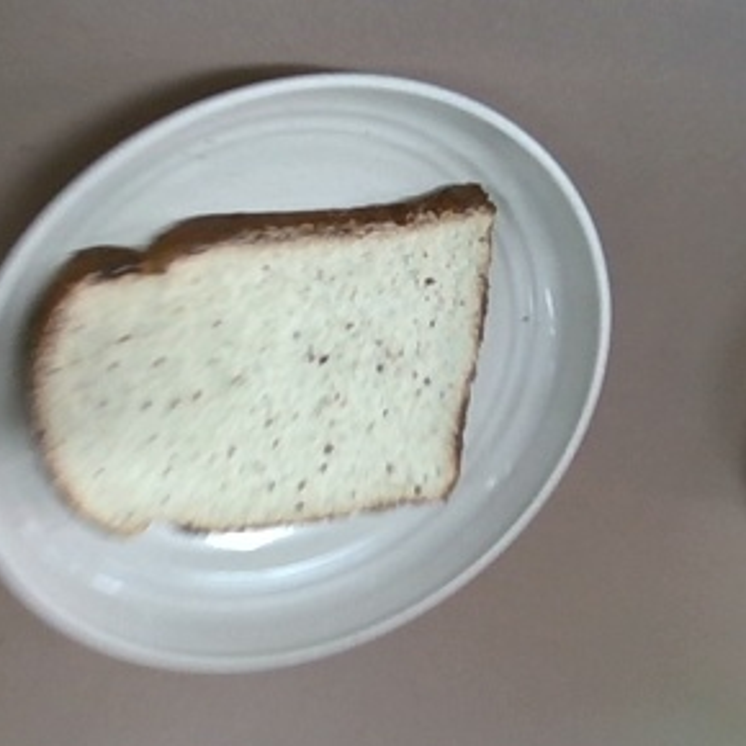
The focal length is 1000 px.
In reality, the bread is 14.0 cm wide.
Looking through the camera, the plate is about 31.7 cm away.
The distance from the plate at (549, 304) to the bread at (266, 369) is 9.5 cm.
